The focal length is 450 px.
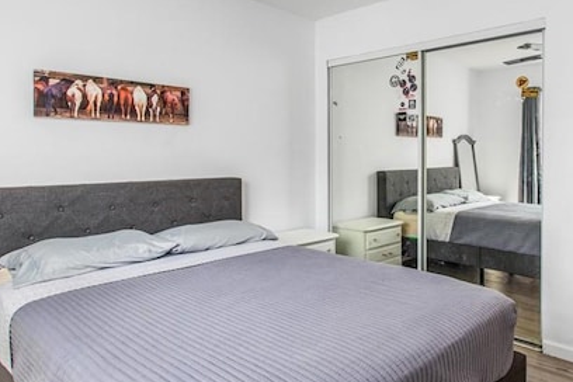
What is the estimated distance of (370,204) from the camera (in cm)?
398

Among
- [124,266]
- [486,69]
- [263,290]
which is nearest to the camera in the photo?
[263,290]

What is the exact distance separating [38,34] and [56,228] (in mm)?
1110

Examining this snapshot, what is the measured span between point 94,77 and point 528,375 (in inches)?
124

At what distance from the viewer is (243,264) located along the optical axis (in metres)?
2.51

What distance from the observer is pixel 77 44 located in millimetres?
2821

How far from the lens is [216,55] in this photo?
3.46 meters

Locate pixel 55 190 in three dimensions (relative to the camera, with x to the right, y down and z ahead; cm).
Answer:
(-129, -1, 271)

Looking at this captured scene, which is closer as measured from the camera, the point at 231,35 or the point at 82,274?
the point at 82,274

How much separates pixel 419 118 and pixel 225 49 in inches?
63.3

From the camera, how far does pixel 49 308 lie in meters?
1.92

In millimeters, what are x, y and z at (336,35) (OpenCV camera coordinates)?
(459, -1416, 3975)

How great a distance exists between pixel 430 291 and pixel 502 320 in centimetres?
31

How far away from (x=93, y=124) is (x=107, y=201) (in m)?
0.49

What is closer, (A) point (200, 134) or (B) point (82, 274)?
(B) point (82, 274)

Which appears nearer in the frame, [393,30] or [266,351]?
[266,351]

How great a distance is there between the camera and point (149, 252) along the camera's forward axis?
2617 millimetres

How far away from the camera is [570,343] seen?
263 cm

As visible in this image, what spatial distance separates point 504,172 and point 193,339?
7.97ft

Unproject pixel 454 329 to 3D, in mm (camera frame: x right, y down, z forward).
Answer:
(606, 496, 1584)

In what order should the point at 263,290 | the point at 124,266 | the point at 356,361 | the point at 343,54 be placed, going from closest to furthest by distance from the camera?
1. the point at 356,361
2. the point at 263,290
3. the point at 124,266
4. the point at 343,54

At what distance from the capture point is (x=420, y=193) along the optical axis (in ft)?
11.4

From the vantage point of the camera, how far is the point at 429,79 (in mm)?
3352
